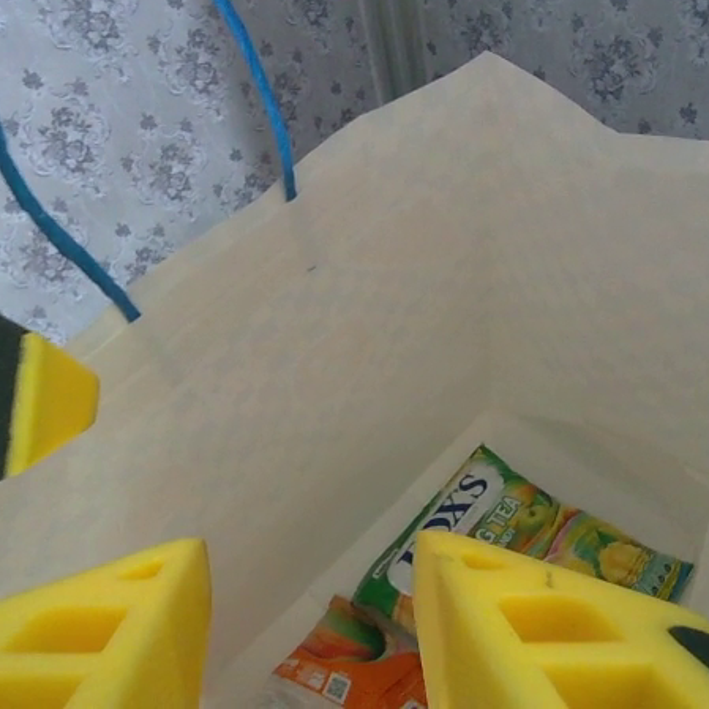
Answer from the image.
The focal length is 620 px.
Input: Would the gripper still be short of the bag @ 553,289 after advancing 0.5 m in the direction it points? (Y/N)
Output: N.
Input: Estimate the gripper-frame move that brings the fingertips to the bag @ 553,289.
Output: 12.3 cm right, then 4.0 cm down, then 21.5 cm forward.
